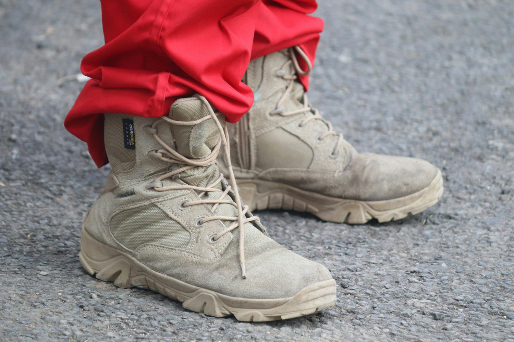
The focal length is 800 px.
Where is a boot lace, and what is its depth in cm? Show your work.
Position in the image: (211, 187)
Edge pixels: (163, 116), (245, 276)
Apparent size = √((245 − 163)² + (276 − 116)²) = 180 px
True size ≈ 19.7 cm
Depth = focal length × true size ÷ apparent size = 800 × 19.7 ÷ 180 = 87.6 cm
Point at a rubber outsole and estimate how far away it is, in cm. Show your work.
Position in the image: (198, 296)
Edge pixels: (81, 261), (333, 304)
Apparent size = √((333 − 81)² + (304 − 261)²) = 256 px
True size ≈ 27.6 cm
Depth = focal length × true size ÷ apparent size = 800 × 27.6 ÷ 256 = 86.2 cm
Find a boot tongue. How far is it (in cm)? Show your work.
Position in the image: (199, 146)
Edge pixels: (185, 98), (225, 224)
Apparent size = √((225 − 185)² + (224 − 98)²) = 132 px
True size ≈ 14.3 cm
Depth = focal length × true size ÷ apparent size = 800 × 14.3 ÷ 132 = 86.7 cm
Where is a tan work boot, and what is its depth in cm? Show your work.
Position in the image: (191, 225)
Edge pixels: (106, 145), (289, 317)
Apparent size = √((289 − 106)² + (317 − 145)²) = 251 px
True size ≈ 27.5 cm
Depth = focal length × true size ÷ apparent size = 800 × 27.5 ÷ 251 = 87.6 cm
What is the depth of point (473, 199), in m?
1.165
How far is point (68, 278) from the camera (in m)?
0.916
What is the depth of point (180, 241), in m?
0.874
